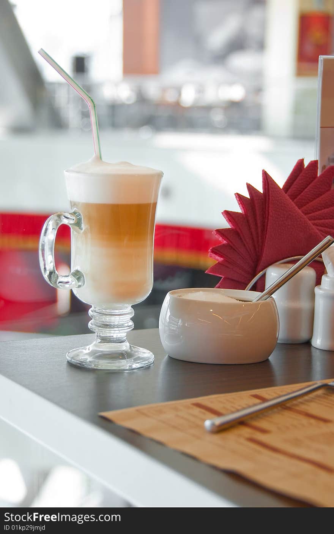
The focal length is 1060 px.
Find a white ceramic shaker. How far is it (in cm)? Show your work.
Pixel: (294, 303)
Opposite edges: (289, 263), (298, 342)
Size in the image = √((298 − 289)² + (342 − 263)²) = 80 px
Physical size ≈ 6.6 cm
Distance = focal length × physical size / size in the image = 1060 × 6.6 / 80 = 87.5 cm
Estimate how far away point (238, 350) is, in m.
0.805
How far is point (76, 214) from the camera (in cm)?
79.2
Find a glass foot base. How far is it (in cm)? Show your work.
Pixel: (111, 357)
Opposite edges: (66, 357), (153, 358)
Size in the image = √((153 − 66)² + (358 − 357)²) = 87 px
Physical size ≈ 6.6 cm
Distance = focal length × physical size / size in the image = 1060 × 6.6 / 87 = 80.4 cm
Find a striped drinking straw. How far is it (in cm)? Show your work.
Pixel: (83, 96)
Opposite edges: (41, 48), (101, 158)
Size in the image = √((101 − 41)² + (158 − 48)²) = 125 px
Physical size ≈ 9.6 cm
Distance = focal length × physical size / size in the image = 1060 × 9.6 / 125 = 81.4 cm
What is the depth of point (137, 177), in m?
0.778
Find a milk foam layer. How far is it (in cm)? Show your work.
Pixel: (112, 183)
Opposite edges: (66, 181), (159, 184)
Size in the image = √((159 − 66)² + (184 − 181)²) = 93 px
Physical size ≈ 6.8 cm
Distance = focal length × physical size / size in the image = 1060 × 6.8 / 93 = 77.5 cm
